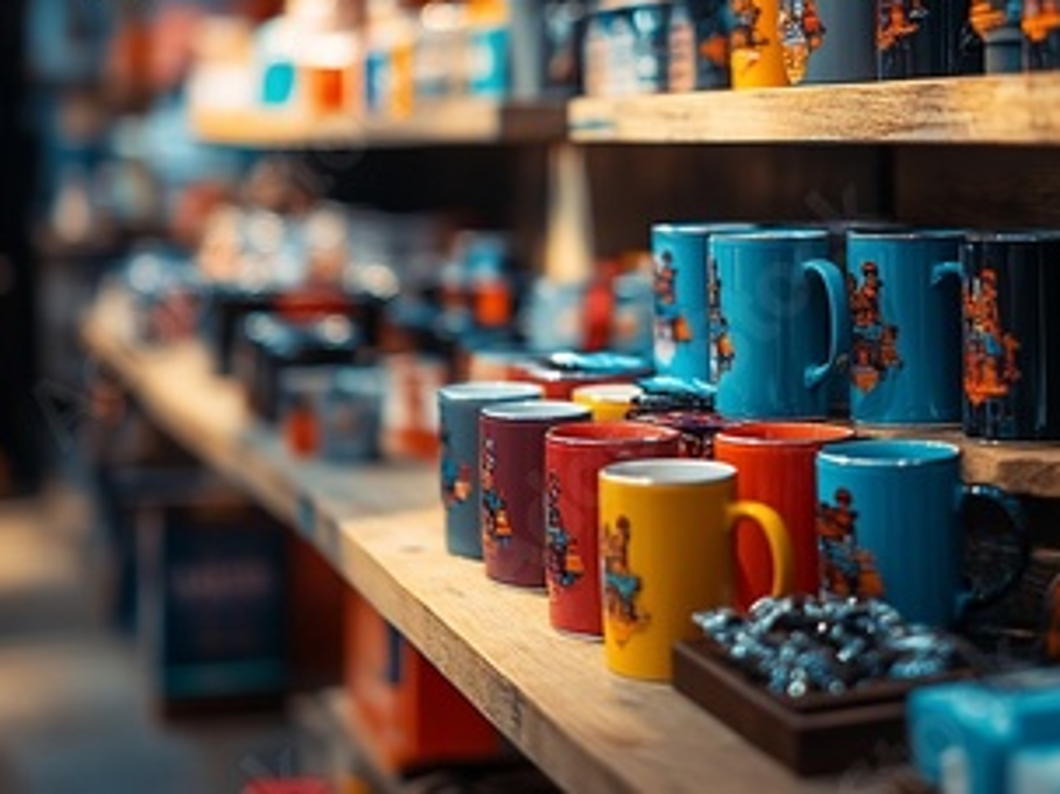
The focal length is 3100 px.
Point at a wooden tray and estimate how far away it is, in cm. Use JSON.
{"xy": [799, 718], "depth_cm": 130.2}
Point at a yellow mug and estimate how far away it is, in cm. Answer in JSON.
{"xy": [673, 554], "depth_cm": 144.2}
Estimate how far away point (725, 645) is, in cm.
140.2
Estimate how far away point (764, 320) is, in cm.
164.4
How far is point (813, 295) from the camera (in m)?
1.65
